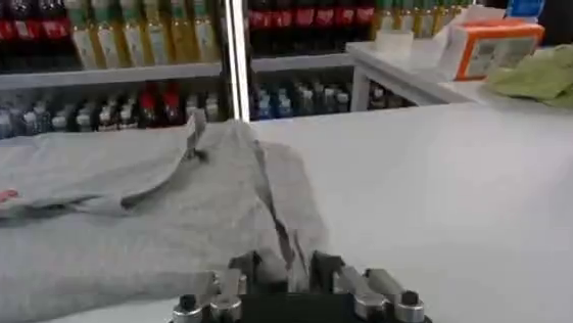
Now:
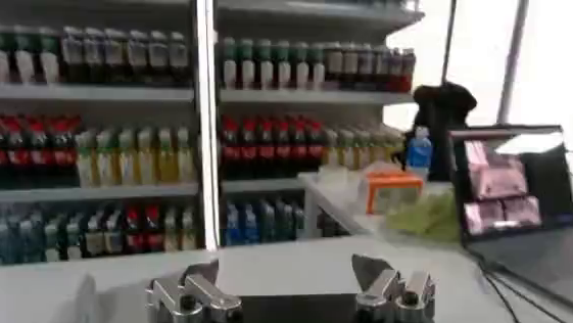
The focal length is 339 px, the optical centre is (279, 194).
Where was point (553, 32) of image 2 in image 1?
out of view
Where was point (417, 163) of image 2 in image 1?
[523, 11]
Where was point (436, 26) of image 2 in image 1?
out of view
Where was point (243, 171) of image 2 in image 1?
[276, 44]
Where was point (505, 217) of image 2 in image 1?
out of view
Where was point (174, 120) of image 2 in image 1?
out of view
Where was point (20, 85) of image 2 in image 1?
out of view
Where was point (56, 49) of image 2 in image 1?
out of view
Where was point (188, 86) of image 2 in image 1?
out of view
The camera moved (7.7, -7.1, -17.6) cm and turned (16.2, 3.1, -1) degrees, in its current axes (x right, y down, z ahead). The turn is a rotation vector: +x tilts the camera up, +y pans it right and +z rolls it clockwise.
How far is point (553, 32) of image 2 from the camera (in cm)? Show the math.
Match in image 1: out of view, so can't triangulate
Estimated depth: about 209.3 cm
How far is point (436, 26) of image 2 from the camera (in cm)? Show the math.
Match in image 1: out of view, so can't triangulate
Estimated depth: about 188.3 cm
